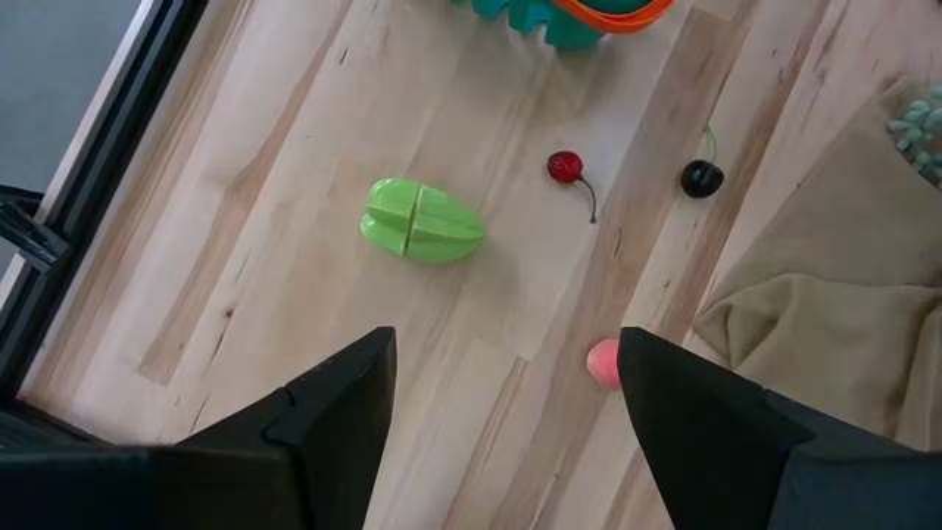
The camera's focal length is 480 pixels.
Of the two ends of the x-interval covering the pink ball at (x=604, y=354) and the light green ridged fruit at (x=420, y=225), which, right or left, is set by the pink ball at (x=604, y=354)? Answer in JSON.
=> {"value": "right"}
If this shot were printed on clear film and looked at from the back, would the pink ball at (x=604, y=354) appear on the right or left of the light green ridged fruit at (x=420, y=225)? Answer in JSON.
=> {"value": "left"}
